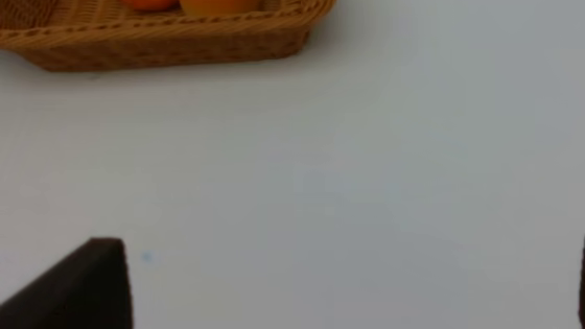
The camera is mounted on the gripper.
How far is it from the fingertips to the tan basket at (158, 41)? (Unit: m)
0.421
